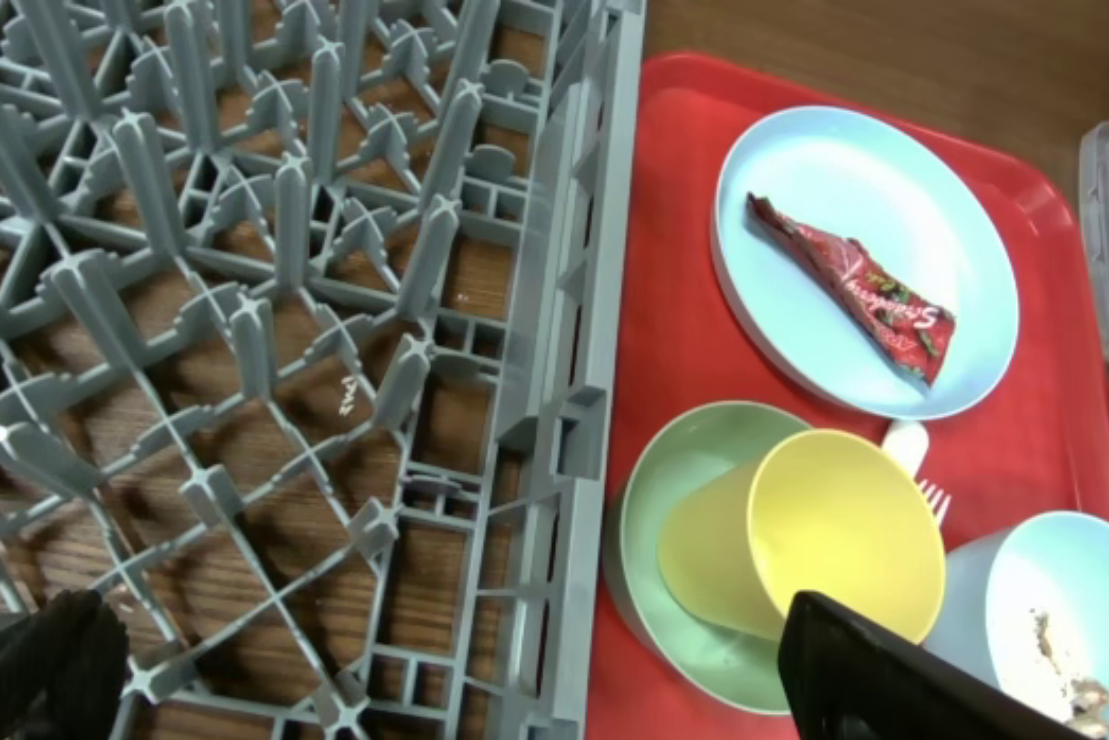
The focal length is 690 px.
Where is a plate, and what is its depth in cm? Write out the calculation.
Location: (845, 172)
Endpoints: (737, 140), (987, 390)
Size in pixels = √((987 − 737)² + (390 − 140)²) = 354 px
Actual size ≈ 18.4 cm
Depth = focal length × actual size ÷ size in pixels = 690 × 18.4 ÷ 354 = 35.9 cm
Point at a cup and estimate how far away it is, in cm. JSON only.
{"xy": [813, 520], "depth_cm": 27.2}
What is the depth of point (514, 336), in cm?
30.4
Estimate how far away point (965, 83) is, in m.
0.459
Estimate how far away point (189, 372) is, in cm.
28.8
